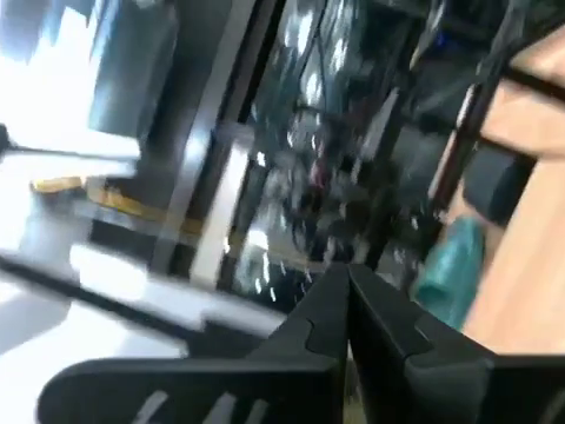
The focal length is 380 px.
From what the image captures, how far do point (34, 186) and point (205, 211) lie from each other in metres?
1.357

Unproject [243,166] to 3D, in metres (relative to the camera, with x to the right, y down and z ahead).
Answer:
(-0.360, -0.426, 3.648)

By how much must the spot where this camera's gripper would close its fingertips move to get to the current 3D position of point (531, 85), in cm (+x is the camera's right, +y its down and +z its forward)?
(10.4, -8.2, 7.2)

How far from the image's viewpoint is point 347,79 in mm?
3754

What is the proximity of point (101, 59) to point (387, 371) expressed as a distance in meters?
3.548

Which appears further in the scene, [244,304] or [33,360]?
[244,304]

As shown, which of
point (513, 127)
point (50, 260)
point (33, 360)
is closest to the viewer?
point (513, 127)

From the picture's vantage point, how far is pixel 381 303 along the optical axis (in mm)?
77

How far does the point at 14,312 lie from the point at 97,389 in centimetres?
355.1

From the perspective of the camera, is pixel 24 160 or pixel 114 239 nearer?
pixel 24 160

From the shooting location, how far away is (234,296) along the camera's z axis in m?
3.826

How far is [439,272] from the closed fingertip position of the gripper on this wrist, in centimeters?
44.5

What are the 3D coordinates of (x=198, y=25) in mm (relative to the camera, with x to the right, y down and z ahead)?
(-752, -1685, 3513)

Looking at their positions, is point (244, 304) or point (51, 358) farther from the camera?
point (244, 304)

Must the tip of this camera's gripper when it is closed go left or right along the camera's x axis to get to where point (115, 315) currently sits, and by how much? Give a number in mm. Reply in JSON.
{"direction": "left", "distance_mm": 362}

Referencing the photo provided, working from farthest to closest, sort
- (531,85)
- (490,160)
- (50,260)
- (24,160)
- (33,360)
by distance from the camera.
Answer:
(50,260) → (33,360) → (24,160) → (490,160) → (531,85)

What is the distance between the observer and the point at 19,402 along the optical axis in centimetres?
257.9

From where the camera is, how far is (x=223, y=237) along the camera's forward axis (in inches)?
147.42

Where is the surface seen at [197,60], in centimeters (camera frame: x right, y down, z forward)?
(-77.0, -138.2, 356.1)

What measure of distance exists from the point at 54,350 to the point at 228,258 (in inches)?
60.56

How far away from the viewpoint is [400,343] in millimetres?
61

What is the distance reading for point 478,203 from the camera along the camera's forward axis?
18.42 inches

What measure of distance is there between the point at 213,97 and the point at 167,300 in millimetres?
1932

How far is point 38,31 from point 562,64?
324.5 centimetres

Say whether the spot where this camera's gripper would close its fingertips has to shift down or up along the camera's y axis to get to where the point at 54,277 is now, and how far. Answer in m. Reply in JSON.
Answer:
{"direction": "down", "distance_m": 0.117}

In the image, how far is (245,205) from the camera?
3.708m

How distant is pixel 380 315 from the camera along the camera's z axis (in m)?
0.072
